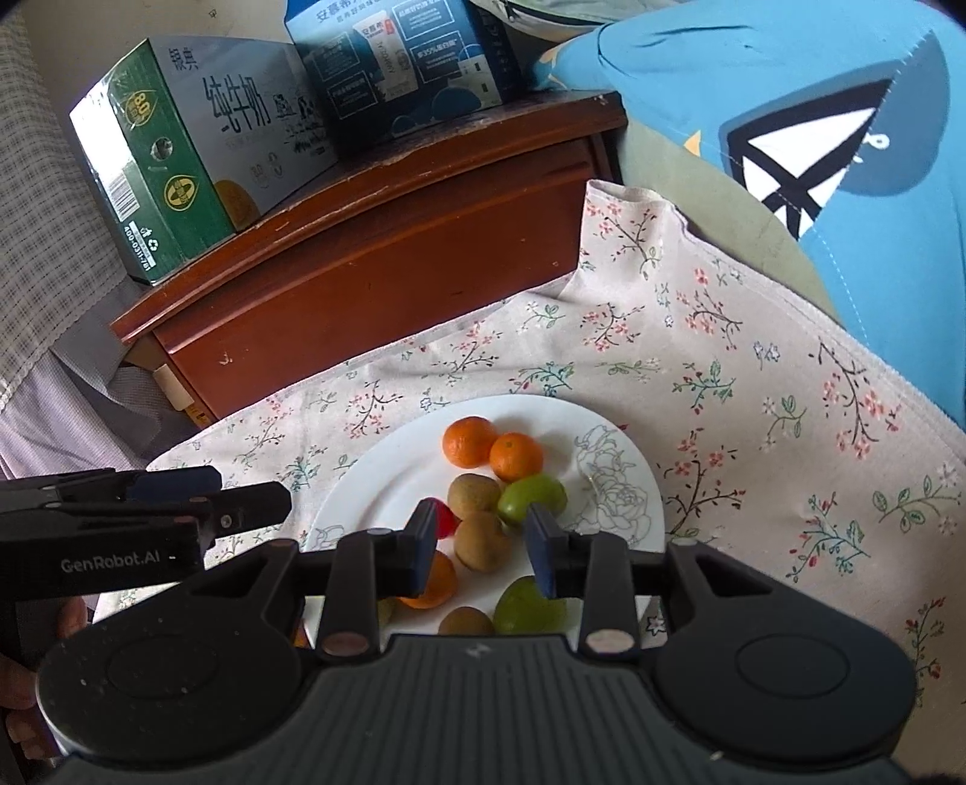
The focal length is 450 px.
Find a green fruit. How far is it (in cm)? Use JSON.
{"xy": [544, 489], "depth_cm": 21.8}
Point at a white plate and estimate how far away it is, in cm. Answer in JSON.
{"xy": [608, 480], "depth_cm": 22.5}
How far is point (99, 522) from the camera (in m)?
0.101
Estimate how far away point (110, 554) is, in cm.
9.5
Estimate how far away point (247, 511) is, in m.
0.159
